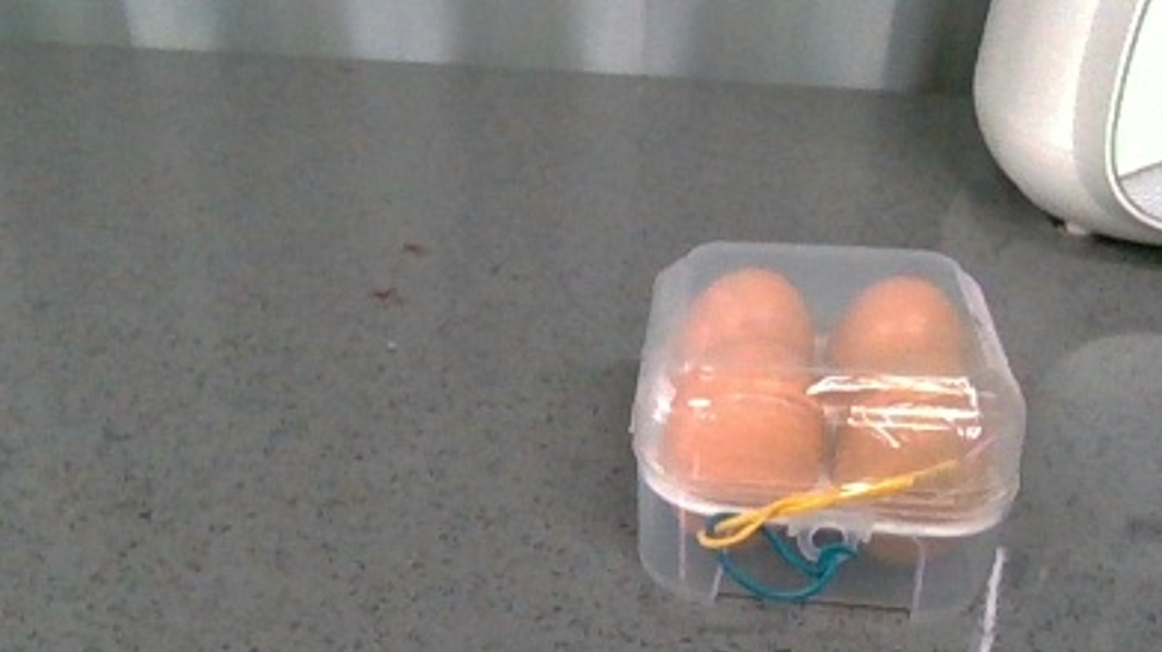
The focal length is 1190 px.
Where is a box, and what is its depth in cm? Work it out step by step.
Pixel: (828, 392)
Opposite edges: (636, 414), (1020, 440)
Span in the image = sqrt((1020 - 636)**2 + (440 - 414)**2) = 385 px
Physical span ~ 9.8 cm
Depth = focal length * physical span / span in the image = 1190 * 9.8 / 385 = 30.3 cm
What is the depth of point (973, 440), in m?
0.291
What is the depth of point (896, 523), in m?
0.297
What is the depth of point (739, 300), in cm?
33.7
